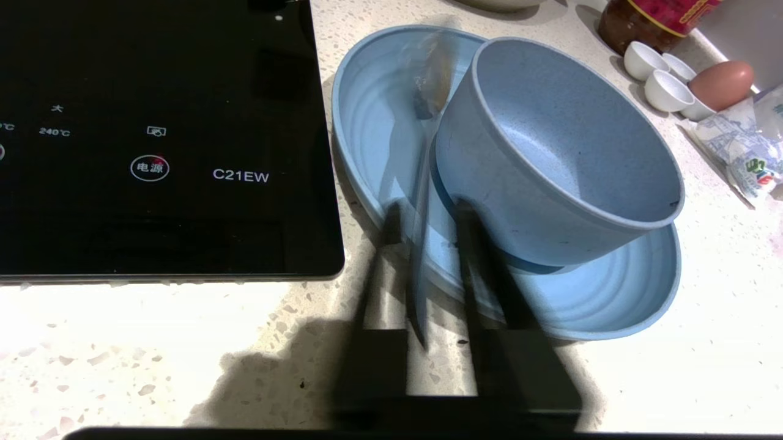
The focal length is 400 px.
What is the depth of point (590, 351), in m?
0.179
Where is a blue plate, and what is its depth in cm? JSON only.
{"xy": [599, 300], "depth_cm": 19.1}
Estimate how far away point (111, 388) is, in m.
0.111
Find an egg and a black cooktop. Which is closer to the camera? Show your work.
Egg: pixel (722, 84), depth ≈ 35.4 cm
Black cooktop: pixel (167, 179), depth ≈ 14.8 cm
Comparison: 14.8 < 35.4
Closer to the camera: black cooktop
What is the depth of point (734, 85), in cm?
34.8
